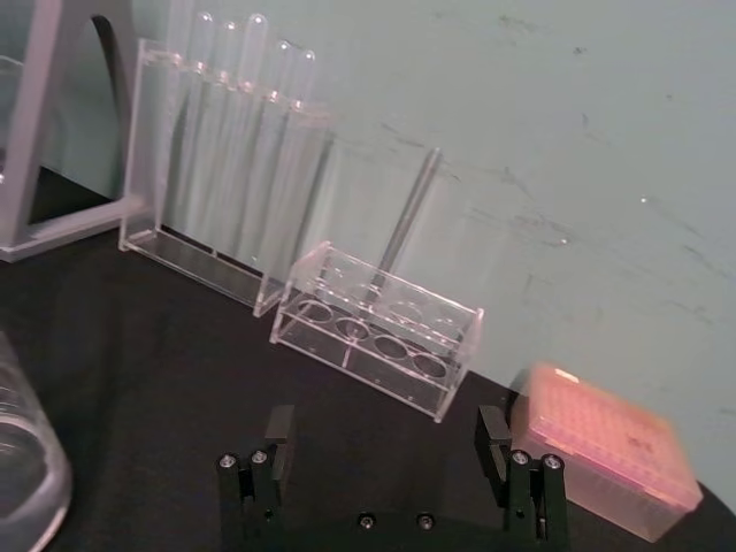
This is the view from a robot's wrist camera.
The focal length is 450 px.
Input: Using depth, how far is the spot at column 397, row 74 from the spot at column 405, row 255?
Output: Around 15.4 cm.
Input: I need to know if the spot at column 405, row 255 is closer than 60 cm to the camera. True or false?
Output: True.
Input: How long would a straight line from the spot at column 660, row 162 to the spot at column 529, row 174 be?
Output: Around 9.0 cm.
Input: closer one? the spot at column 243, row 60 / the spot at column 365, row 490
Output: The spot at column 365, row 490.
